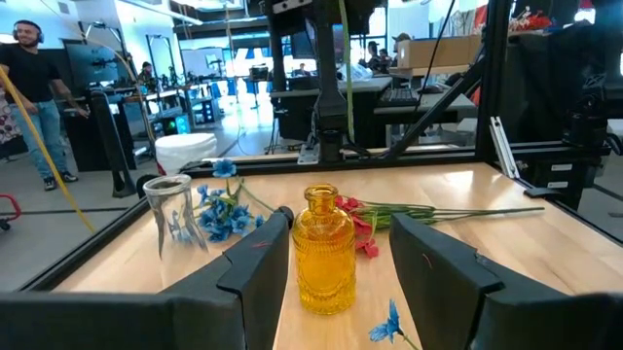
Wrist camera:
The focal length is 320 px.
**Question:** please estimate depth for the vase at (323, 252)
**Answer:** About 31 centimeters

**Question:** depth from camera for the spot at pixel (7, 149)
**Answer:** About 441 centimeters

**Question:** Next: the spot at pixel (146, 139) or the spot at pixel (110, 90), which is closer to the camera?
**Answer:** The spot at pixel (110, 90)

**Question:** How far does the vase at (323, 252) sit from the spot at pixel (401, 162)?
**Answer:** About 50 centimeters

